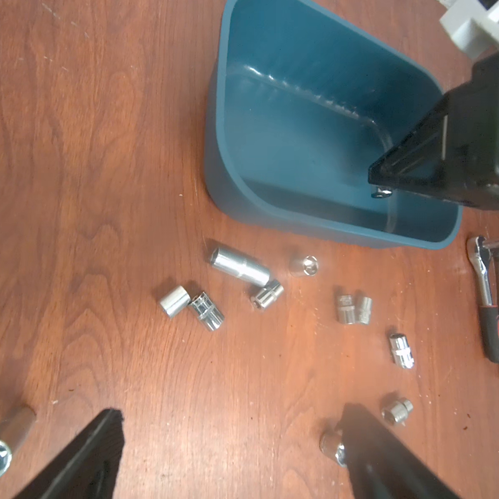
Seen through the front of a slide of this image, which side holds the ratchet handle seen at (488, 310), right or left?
right
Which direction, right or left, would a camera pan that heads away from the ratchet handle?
left
